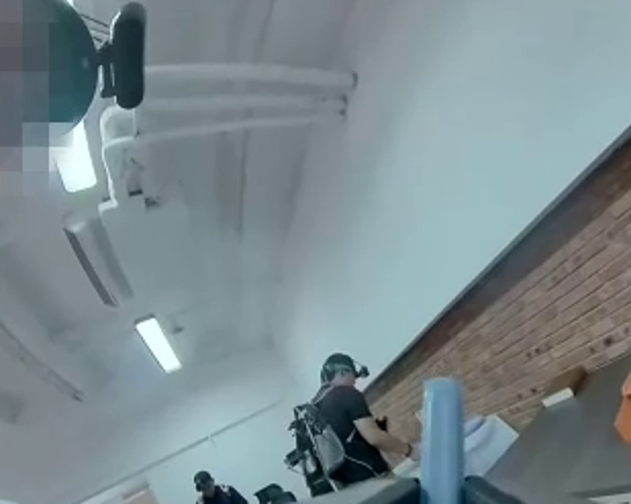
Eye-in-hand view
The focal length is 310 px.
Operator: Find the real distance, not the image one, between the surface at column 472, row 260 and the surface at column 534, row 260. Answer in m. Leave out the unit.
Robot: 0.27
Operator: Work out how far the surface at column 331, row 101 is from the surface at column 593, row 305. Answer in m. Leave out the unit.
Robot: 1.75
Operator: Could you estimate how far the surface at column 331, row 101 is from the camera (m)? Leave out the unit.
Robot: 1.85
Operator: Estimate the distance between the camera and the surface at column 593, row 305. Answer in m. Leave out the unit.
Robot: 0.82
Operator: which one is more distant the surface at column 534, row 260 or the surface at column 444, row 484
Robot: surface at column 534, row 260
